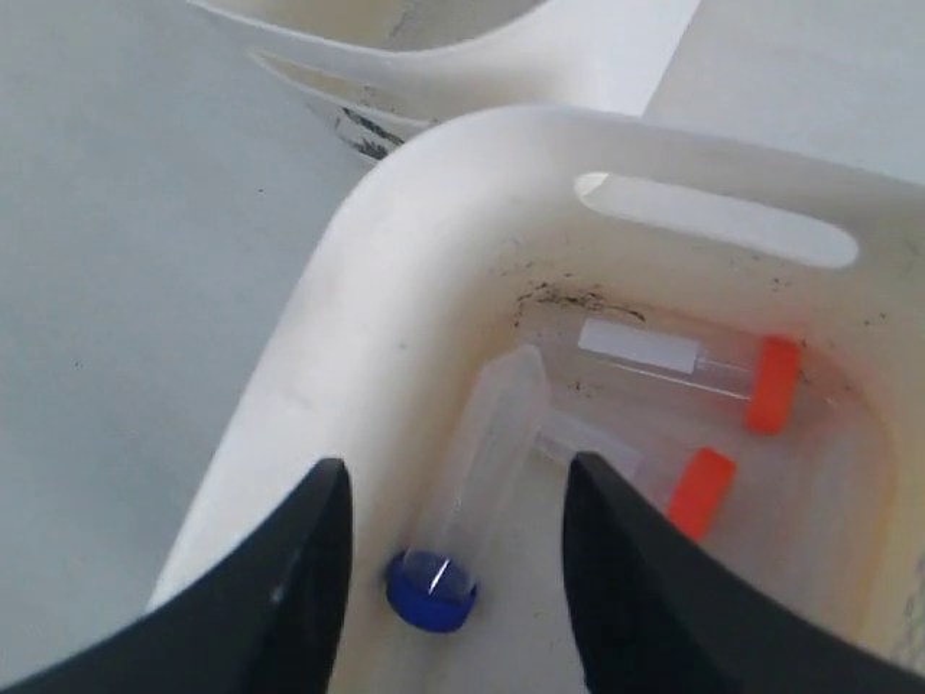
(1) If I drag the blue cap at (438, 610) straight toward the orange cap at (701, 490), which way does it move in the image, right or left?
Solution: right
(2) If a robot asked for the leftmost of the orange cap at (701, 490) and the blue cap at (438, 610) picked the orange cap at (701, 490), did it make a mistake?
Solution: yes
